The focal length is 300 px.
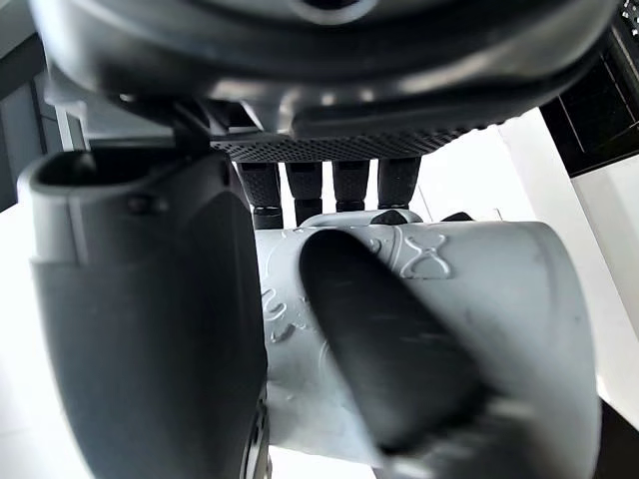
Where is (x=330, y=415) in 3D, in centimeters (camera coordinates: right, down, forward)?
(0.1, 3.9, 6.7)

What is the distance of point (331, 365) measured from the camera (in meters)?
0.07

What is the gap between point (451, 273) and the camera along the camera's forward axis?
0.07 m

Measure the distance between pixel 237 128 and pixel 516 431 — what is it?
7.7cm

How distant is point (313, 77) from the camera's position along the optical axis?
0.04 m

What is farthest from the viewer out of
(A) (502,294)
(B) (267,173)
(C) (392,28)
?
(B) (267,173)

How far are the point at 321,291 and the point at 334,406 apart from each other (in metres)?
0.03

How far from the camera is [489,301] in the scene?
0.06 m

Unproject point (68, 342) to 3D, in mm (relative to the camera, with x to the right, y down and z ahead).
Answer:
(-35, 14, 41)

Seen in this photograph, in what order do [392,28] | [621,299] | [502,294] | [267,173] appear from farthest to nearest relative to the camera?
[621,299] → [267,173] → [502,294] → [392,28]

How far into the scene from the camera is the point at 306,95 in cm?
4.8

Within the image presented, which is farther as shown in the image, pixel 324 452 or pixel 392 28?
pixel 324 452

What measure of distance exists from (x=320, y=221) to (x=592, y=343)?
0.297 ft

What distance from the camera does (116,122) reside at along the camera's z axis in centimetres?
4.7

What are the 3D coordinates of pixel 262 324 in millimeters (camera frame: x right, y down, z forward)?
(-14, 19, 69)

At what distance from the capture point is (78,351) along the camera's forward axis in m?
0.04

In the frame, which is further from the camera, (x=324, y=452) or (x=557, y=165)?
(x=557, y=165)

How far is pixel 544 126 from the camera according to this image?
0.29 m

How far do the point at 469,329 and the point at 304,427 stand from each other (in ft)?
0.14

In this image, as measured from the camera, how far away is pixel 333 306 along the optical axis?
6.4cm

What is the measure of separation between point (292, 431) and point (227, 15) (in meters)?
0.08

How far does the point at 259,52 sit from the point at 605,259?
1.185ft

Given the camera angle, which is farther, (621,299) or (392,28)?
(621,299)
